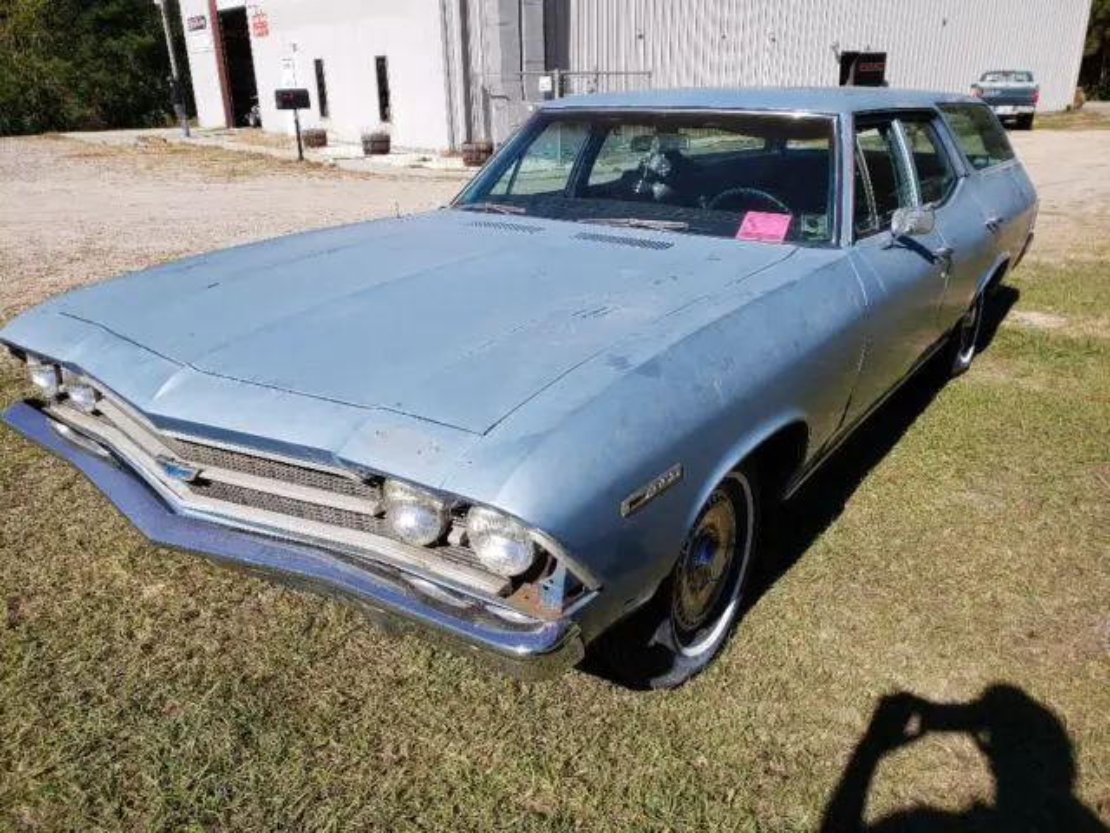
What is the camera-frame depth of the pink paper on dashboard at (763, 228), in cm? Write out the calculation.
Edge pixels: (739, 225), (789, 229)
True size parallel to the image plane ≈ 17.8 cm
Apparent size = √((789 − 739)² + (229 − 225)²) = 50 px
Focal length ≈ 860 px
Depth = focal length × true size / apparent size = 860 × 17.8 / 50 = 306.2 cm
